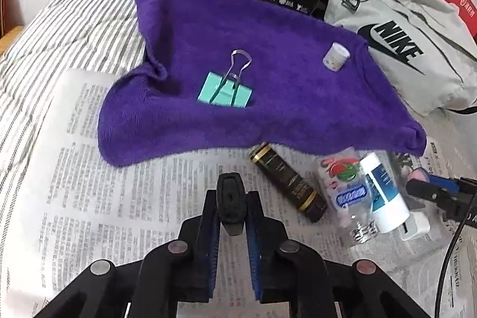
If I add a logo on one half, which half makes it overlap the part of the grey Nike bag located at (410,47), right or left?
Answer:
right
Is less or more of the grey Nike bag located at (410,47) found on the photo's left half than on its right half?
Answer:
less
